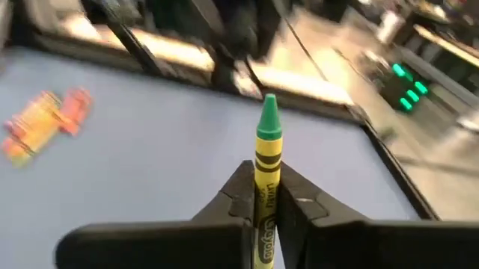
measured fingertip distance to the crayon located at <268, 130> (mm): 33
